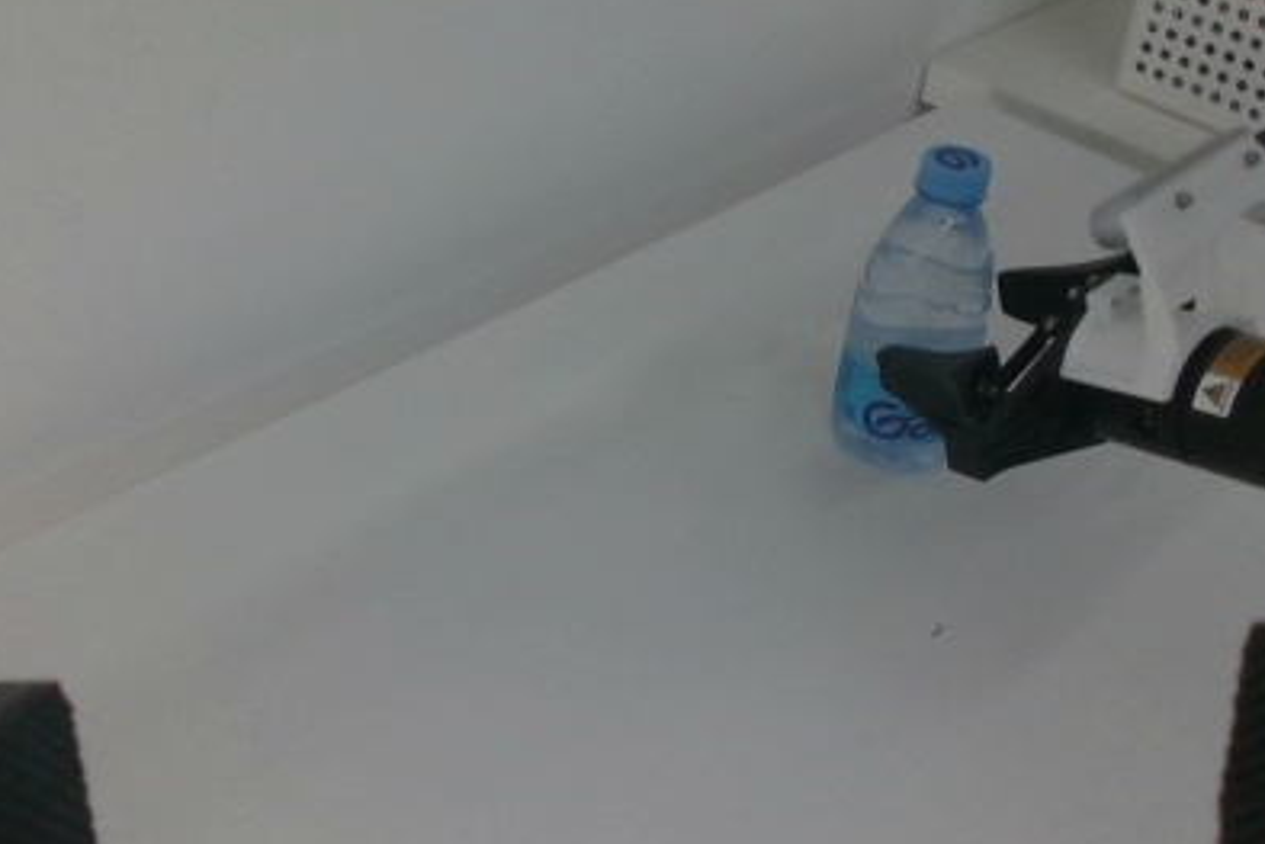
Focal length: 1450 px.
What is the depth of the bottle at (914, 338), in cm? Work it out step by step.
Real size ≈ 15.4 cm
Edge pixels: (878, 465), (968, 150)
Size in pixels = sqrt((968 - 878)^2 + (465 - 150)^2) = 328 px
Distance from the camera = focal length * real size / size in pixels = 1450 * 15.4 / 328 = 68.1 cm
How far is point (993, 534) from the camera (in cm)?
67.4
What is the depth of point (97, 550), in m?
0.64
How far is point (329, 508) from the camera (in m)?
0.67
